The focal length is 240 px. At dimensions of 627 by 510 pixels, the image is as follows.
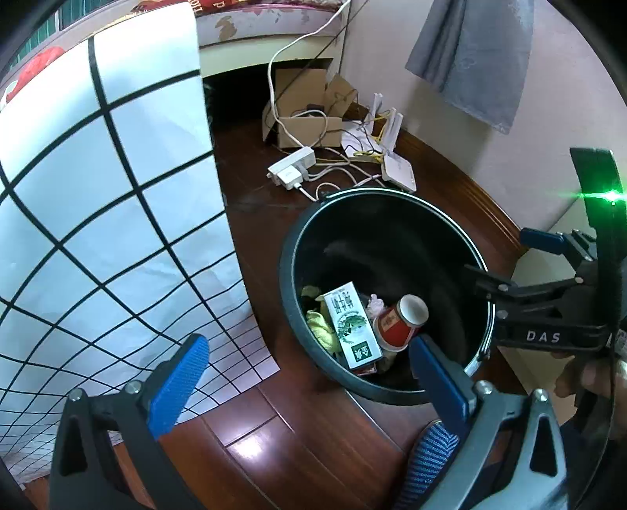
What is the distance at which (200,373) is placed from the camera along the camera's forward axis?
99 mm

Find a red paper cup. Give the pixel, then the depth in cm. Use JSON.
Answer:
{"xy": [399, 321], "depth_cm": 32.1}

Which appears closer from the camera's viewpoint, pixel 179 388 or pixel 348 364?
pixel 179 388

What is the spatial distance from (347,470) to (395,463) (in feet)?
0.300

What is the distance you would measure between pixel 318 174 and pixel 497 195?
0.570 m

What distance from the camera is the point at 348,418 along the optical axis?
0.357 metres

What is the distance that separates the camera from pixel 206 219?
120 mm

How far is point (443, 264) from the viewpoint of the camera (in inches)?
11.43

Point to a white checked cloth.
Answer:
(97,203)

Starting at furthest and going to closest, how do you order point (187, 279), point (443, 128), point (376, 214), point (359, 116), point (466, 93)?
point (359, 116) → point (443, 128) → point (466, 93) → point (376, 214) → point (187, 279)

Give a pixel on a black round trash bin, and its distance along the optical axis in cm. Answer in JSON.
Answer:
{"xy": [289, 282], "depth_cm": 20.5}

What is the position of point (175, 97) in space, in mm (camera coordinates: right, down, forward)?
(-48, -62, 61)

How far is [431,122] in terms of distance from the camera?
59.9 centimetres

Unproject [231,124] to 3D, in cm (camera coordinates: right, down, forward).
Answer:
(-29.3, -54.9, 77.0)

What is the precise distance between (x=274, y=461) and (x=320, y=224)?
0.391 meters

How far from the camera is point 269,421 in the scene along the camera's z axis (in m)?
0.347

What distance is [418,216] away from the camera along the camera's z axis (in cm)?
28.1

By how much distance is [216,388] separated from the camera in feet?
1.083

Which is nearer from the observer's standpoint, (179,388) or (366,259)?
(179,388)

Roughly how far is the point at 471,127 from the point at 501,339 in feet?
2.360
